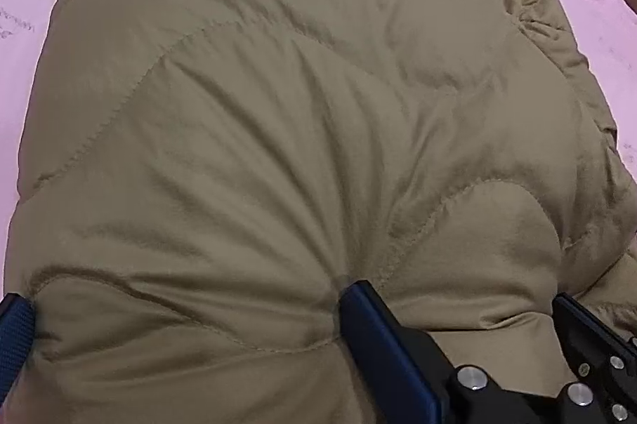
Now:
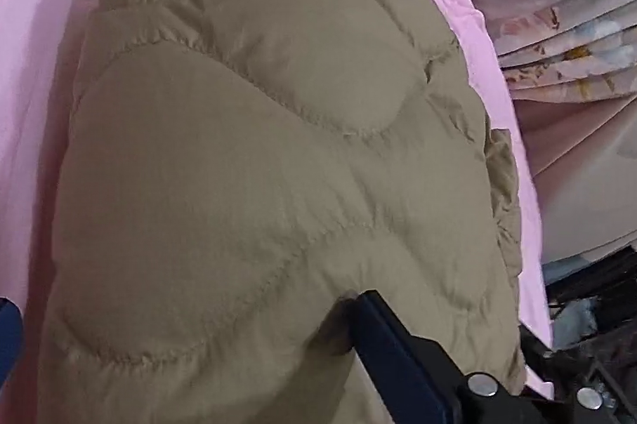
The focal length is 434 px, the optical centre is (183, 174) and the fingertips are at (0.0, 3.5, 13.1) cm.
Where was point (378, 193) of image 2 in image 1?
out of view
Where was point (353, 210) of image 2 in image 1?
[210, 16]
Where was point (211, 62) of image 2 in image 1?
out of view
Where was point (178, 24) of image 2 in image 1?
out of view
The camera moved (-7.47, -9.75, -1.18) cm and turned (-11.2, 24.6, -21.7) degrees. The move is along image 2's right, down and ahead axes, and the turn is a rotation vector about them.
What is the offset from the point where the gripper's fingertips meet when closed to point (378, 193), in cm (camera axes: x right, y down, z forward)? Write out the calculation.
In image 1: out of view, so can't triangulate
Estimated depth ≈ 12.6 cm
Right of the camera ≈ 6.1 cm
Down from the camera ≈ 0.6 cm
Offset = (right, down, depth) - fingertips = (6.1, 0.6, 12.6) - (0.0, 3.5, 13.1) = (6.1, -2.9, -0.5) cm
Between the fingers? no
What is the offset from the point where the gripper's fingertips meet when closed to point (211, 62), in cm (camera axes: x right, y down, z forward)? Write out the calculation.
In image 1: out of view, so can't triangulate
Estimated depth ≈ 13.1 cm
Right of the camera = (x - centre x) * depth / focal length = (211 - 183) * 13.1 / 434 = 0.8 cm
Down from the camera = (y - centre y) * depth / focal length = (62 - 174) * 13.1 / 434 = -3.4 cm
Offset = (right, down, depth) - fingertips = (0.8, -3.4, 13.1) - (0.0, 3.5, 13.1) = (0.8, -6.9, 0.0) cm
Between the fingers? no
